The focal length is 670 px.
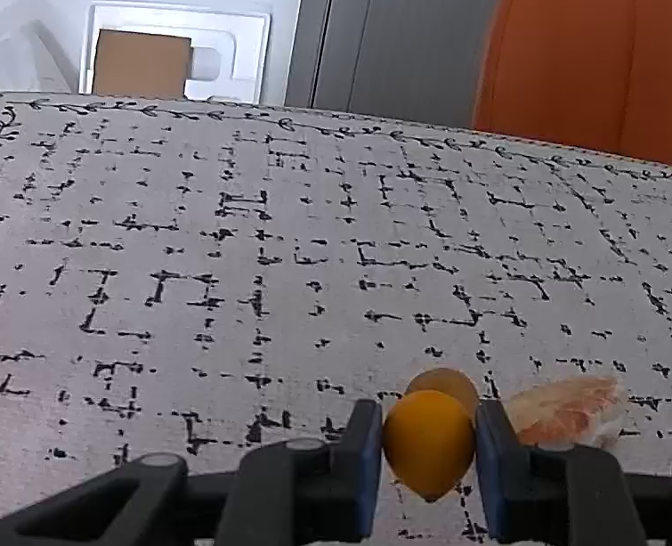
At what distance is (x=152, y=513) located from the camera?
8.1 centimetres

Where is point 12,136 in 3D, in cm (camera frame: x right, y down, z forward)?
(-20.1, -8.1, 36.8)

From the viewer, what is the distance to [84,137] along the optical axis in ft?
1.251

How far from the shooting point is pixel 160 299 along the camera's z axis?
259mm

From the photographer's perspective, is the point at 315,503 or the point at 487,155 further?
the point at 487,155

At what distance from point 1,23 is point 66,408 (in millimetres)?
1663

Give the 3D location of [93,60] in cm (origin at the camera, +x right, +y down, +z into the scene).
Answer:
(-61.9, -52.0, 152.1)

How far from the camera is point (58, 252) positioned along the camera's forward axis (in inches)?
10.92

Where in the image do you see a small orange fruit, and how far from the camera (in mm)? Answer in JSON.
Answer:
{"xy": [428, 444], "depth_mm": 128}

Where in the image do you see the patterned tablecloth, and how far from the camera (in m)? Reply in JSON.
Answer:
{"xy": [173, 244], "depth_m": 0.296}

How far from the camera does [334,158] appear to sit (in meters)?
0.405

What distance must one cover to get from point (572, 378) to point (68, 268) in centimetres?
21.3

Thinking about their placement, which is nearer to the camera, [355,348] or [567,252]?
[355,348]

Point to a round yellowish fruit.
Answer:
(444,382)

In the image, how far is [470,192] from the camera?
38.5cm

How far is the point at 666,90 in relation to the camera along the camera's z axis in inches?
29.38

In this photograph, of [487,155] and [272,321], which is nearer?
[272,321]

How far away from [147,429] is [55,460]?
0.032 meters

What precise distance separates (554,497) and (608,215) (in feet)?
1.086

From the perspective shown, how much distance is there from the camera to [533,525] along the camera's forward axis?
0.094 metres
